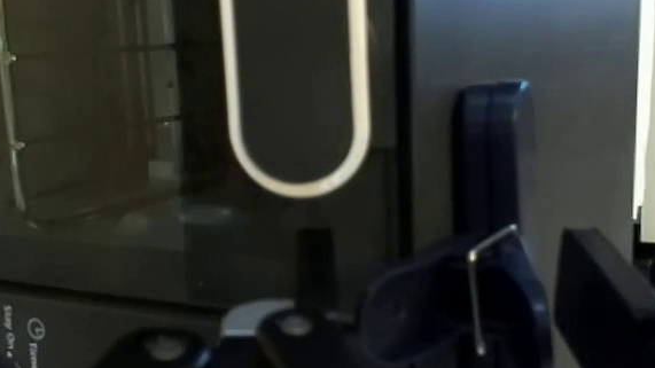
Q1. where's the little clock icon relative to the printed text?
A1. The clock icon is right next to the words "Stay On" on the dark panel.

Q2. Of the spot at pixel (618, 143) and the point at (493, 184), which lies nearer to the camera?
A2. The point at (493, 184).

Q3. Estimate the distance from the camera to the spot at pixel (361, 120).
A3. About 14.2 centimetres.

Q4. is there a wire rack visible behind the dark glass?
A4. Yes, part of a wire rack shows through the glass.

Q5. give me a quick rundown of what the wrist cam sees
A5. The view is close up on a dark appliance with a glass front, a pale U-shaped outline across the glass and a printed control panel at the lower left. Toward the right there's a navy blue object with a bent metal wire, in front of a grey surface. Some dark, blurry parts stick up along the bottom edge.

